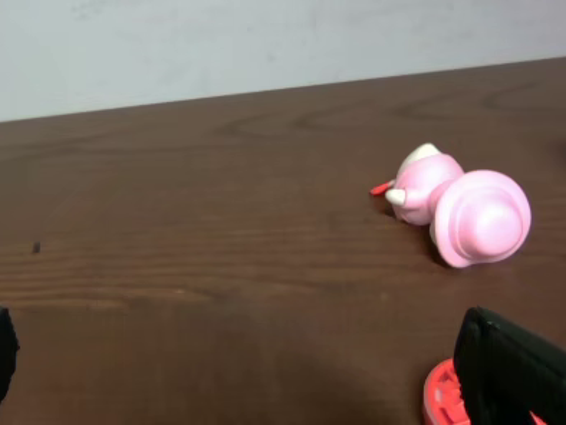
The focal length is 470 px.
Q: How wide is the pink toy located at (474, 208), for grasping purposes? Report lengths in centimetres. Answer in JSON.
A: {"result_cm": 5.6}
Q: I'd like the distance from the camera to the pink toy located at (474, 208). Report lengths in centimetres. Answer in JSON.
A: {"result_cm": 29.3}
